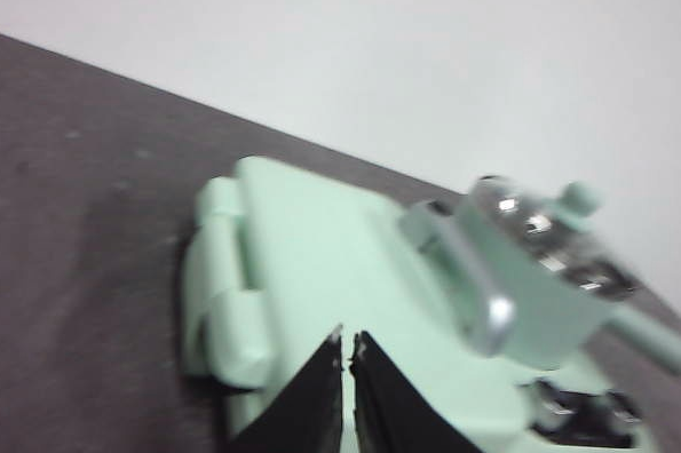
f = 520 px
need to line the fingers up with the lid, which way, left or right? Right.
After a 54 centimeters push forward along its pointing axis, is the end effector still shy of the lid? No.
